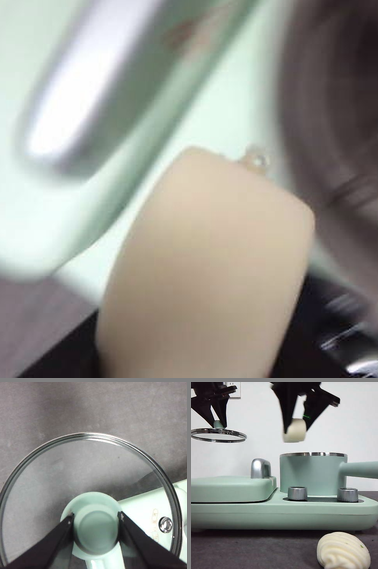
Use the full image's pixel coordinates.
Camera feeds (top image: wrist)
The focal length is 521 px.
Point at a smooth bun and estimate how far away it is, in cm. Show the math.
Location: (202, 333)
Opposite edges: (111, 272), (282, 336)
Size in the image = sqrt((282 - 111)^2 + (336 - 272)^2) = 183 px
Physical size: about 3.1 cm
Distance = focal length * physical size / size in the image = 521 * 3.1 / 183 = 8.8 cm
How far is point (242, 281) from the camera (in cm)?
8.5
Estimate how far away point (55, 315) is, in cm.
31.5
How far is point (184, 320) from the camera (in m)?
0.084
